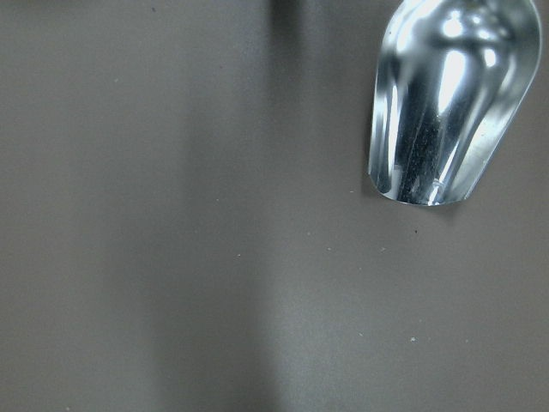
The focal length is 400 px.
The range from the camera to the surface at (411,328) is 29.4 centimetres.
Judging by eye, the surface at (407,43) is 26.2 centimetres from the camera.
Taking depth into account, the surface at (411,328) and the surface at (464,381) are 5.6 centimetres apart.
The image puts the surface at (464,381) at a depth of 29.4 centimetres.
Relative to the camera, the surface at (377,250) sits at a depth of 29.3 centimetres.
The surface at (407,43) lies at a distance from the surface at (163,132) of about 18.2 centimetres.
